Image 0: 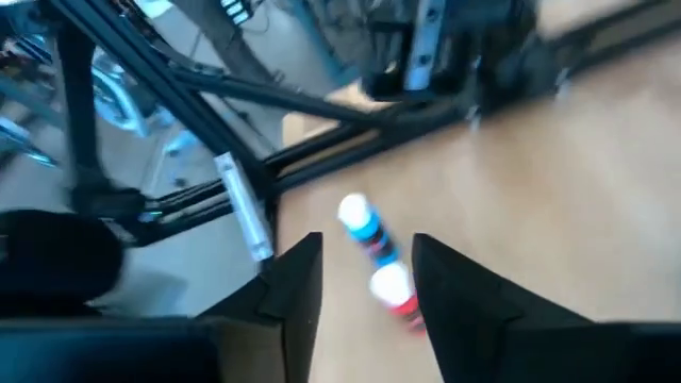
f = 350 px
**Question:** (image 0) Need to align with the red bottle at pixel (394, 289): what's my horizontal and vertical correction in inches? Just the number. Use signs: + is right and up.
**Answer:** [+1.2, -4.3]

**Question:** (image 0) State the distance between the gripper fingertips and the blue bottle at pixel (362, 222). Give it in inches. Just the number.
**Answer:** 8.7

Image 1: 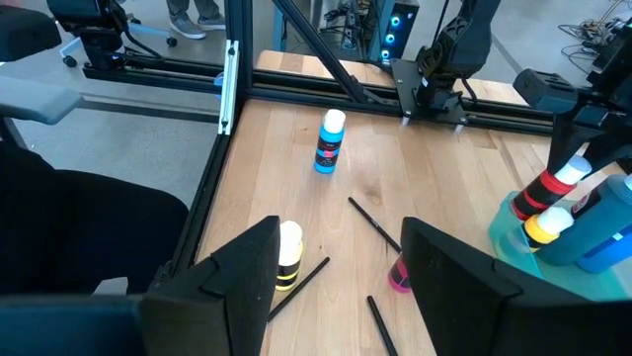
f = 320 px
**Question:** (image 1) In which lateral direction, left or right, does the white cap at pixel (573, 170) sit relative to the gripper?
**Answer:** right

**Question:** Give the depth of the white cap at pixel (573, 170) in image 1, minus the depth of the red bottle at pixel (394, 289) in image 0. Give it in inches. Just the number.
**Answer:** 2.7

